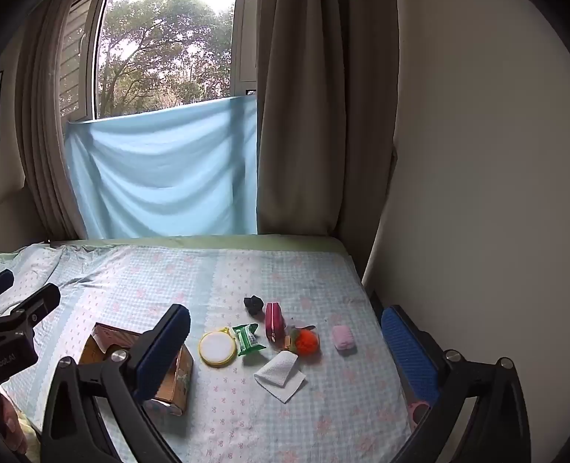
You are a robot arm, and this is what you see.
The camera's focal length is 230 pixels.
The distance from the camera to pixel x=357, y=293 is 0.744 meters.
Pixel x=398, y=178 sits 0.801 meters from the camera.
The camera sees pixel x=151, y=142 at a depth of 0.956 meters.
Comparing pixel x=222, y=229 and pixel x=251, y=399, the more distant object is pixel x=222, y=229.
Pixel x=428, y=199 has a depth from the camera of 0.621 meters.
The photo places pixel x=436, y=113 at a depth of 0.518 meters.
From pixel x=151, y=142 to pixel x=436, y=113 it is 1.232 meters.
